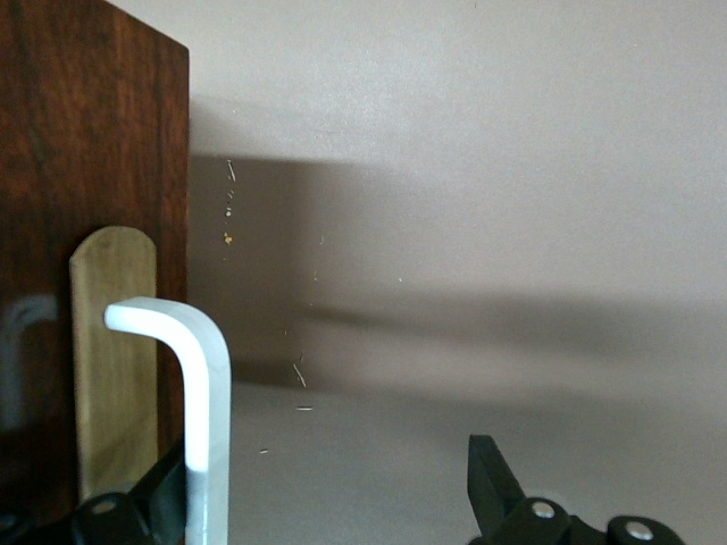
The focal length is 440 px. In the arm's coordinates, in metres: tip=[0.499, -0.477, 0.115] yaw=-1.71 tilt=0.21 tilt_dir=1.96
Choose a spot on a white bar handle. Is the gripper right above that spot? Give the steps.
White bar handle: pixel (207, 409)
Spot straight below the gripper: (384, 340)
Gap right in the picture ≈ -0.027 m
Gap up in the picture ≈ 0.034 m (measured in the arm's xy plane; from this camera angle, the point appears below the landing spot)
Picture right, in the arm's axes = (cos(yaw), sin(yaw)) = (cos(-1.71), sin(-1.71)) = (-0.139, -0.990)
Picture up, in the arm's axes = (-sin(yaw), cos(yaw)) = (0.990, -0.139)
Move = gap right × picture right + gap up × picture up = -0.027 × (-0.139, -0.990) + 0.034 × (0.990, -0.139) = (0.037, 0.022) m
Goal = tip + move = (0.499, -0.477) + (0.037, 0.022) = (0.536, -0.455) m
Distance to move = √(0.037² + 0.022²) = 0.043 m
Lined up (within 0.02 m)? 0.043 ≥ 0.02, so no
